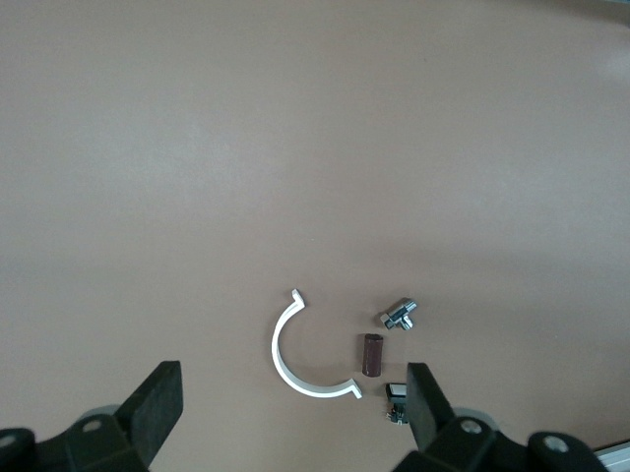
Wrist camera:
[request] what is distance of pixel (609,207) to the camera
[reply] 23.6 inches
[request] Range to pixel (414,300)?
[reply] 24.0 inches
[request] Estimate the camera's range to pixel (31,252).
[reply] 23.3 inches
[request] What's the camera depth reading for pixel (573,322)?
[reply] 24.3 inches
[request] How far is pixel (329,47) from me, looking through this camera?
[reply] 22.3 inches
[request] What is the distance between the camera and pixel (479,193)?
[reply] 23.3 inches
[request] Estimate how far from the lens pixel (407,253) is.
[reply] 23.7 inches
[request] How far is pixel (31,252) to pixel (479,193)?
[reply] 27.8 inches
